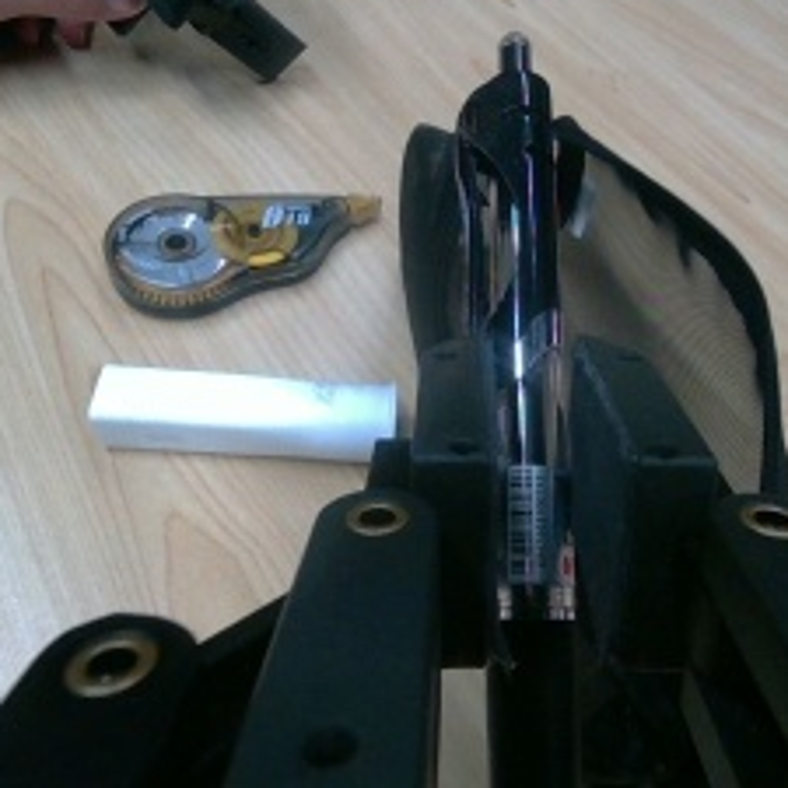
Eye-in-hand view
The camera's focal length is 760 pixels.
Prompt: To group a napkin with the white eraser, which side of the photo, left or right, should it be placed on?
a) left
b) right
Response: a

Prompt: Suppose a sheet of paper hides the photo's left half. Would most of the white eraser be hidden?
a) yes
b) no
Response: a

